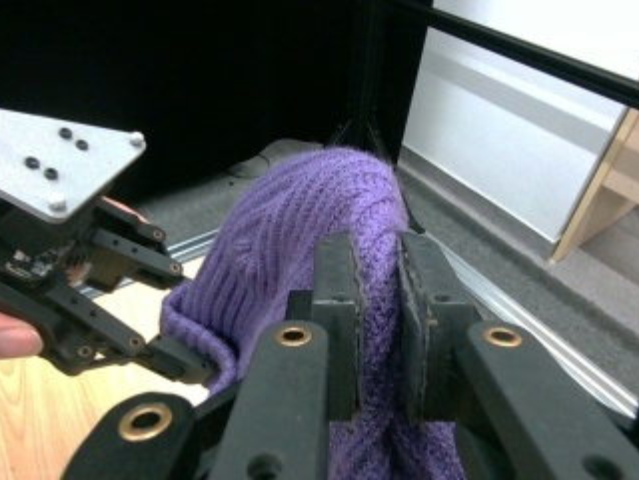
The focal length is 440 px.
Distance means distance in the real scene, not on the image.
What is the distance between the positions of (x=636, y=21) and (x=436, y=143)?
76.6 cm

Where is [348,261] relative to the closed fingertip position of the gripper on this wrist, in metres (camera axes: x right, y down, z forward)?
(-0.007, -0.002, -0.022)

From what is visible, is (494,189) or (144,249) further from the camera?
(494,189)

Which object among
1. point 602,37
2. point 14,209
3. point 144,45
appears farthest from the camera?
point 144,45

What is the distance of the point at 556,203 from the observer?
1.350 metres

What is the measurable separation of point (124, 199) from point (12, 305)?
4.804 feet

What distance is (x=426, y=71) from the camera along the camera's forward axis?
1584mm

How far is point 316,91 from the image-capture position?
68.16 inches

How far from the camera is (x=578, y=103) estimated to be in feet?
3.842

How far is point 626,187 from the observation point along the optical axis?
3.898 feet

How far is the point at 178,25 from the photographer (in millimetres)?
1291

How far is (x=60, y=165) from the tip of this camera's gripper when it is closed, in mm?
140

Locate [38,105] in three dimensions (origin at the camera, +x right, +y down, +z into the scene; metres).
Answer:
(-0.763, -0.367, 1.204)

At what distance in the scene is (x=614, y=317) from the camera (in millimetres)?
1267

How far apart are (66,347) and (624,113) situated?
4.338 ft

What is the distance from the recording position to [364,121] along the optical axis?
1475 mm

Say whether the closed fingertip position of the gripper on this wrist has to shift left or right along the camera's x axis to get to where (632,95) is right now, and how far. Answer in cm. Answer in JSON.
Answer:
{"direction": "right", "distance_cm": 58.3}

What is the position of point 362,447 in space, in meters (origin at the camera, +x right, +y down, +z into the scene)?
(0.009, 0.044, 0.091)

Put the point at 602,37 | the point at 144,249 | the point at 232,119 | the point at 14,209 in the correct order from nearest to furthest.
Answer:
the point at 14,209
the point at 144,249
the point at 602,37
the point at 232,119

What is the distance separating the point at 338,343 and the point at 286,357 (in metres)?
0.015

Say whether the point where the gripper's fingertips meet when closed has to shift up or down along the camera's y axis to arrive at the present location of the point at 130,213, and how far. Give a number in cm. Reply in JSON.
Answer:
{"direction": "up", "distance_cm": 2.2}

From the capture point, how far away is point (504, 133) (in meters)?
1.408

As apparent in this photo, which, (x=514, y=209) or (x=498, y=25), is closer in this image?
(x=498, y=25)

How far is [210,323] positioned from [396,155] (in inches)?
62.03

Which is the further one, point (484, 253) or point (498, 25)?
point (484, 253)

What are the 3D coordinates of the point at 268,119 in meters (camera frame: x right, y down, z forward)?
(-0.195, -0.466, 1.684)

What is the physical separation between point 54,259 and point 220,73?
1396mm
